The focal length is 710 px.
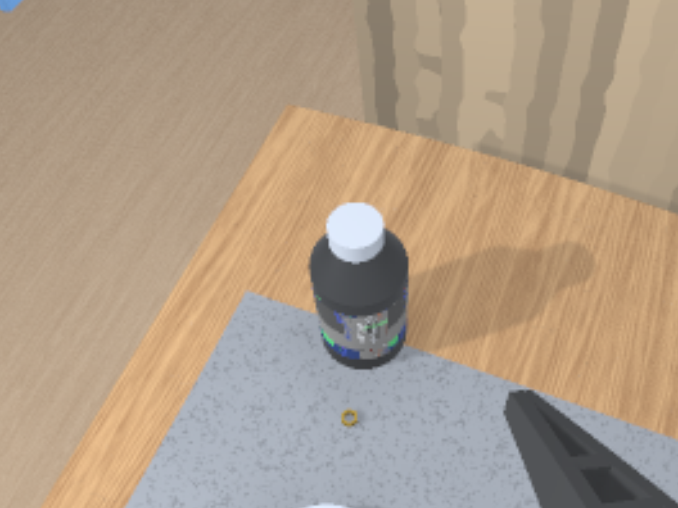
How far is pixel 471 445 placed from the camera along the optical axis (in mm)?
422

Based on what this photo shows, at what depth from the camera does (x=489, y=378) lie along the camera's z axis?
0.445 m

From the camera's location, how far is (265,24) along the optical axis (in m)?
2.127

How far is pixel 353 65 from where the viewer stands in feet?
6.506

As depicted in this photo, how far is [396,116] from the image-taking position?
0.824 meters

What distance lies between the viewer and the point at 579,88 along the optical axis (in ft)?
2.224

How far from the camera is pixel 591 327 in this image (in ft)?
1.511

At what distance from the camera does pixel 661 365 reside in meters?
0.441

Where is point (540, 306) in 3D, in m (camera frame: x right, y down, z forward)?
(0.138, 0.034, 0.472)

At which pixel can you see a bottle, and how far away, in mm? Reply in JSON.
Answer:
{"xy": [360, 288], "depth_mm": 383}

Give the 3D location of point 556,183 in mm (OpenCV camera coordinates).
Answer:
(167, -54, 529)
